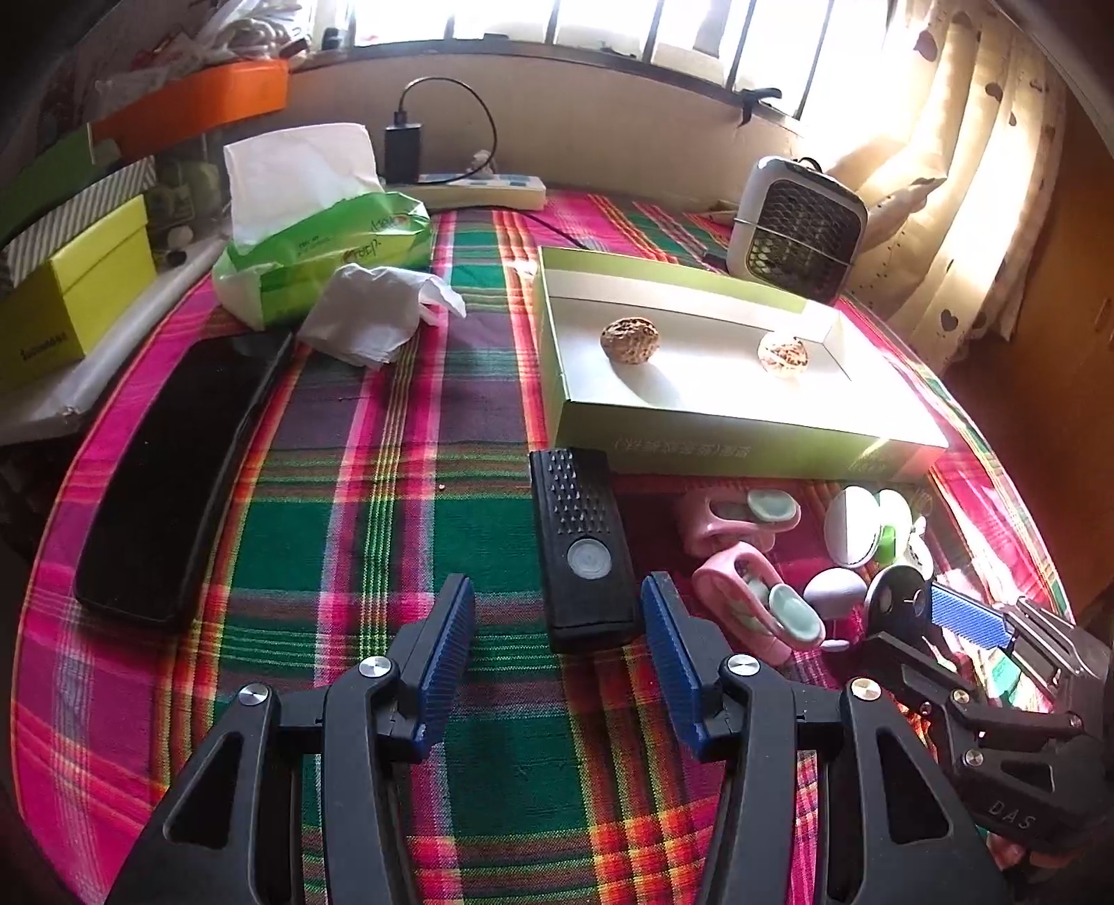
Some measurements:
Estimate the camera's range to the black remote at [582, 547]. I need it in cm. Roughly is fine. approx. 12 centimetres
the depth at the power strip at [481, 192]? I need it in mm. approx. 360 millimetres
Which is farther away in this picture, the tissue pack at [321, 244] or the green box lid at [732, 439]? the tissue pack
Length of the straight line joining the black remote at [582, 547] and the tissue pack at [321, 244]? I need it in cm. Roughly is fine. approx. 23 centimetres
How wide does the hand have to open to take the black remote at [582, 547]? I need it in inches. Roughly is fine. approx. 1 inch
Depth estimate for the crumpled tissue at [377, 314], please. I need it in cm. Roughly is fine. approx. 19 centimetres
